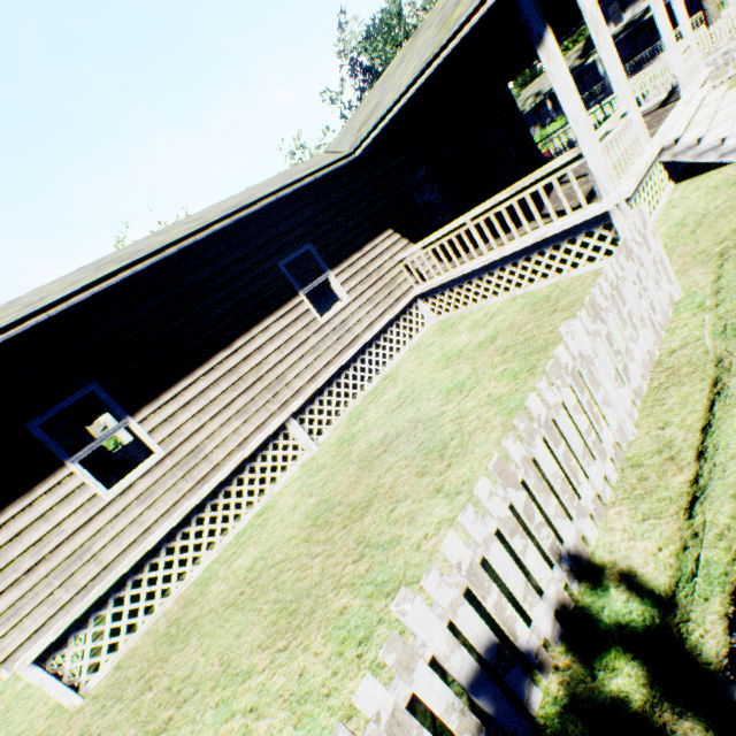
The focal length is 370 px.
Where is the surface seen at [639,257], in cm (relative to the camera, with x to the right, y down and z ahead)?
(304, -124, 412)

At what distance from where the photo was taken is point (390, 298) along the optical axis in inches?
375

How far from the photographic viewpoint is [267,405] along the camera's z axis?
736 cm

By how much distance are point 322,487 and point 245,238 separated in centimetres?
517

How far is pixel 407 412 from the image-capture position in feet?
21.9

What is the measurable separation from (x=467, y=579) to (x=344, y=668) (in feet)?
6.78

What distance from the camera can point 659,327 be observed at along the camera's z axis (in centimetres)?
410

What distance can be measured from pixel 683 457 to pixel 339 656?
3410 millimetres

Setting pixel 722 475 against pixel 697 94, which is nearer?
pixel 722 475

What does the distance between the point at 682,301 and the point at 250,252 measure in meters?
7.18

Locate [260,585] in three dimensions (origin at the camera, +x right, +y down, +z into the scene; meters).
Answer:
(-1.46, 2.96, 4.99)

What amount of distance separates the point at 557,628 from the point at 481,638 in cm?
75

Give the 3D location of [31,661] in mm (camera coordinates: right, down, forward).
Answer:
(-4620, 4036, 5055)

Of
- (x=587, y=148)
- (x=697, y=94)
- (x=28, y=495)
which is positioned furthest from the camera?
(x=697, y=94)

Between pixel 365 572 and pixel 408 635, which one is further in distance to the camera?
pixel 365 572

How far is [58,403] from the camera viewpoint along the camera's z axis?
5.57 meters

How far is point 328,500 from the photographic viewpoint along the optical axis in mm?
5770

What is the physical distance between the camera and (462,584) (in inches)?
79.5

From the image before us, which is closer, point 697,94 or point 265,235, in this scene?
point 265,235

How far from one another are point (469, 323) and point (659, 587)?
6.64 m

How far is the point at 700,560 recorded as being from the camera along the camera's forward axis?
2.26m

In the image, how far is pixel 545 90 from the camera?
42.0 meters

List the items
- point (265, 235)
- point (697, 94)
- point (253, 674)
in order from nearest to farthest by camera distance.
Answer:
point (253, 674) → point (265, 235) → point (697, 94)
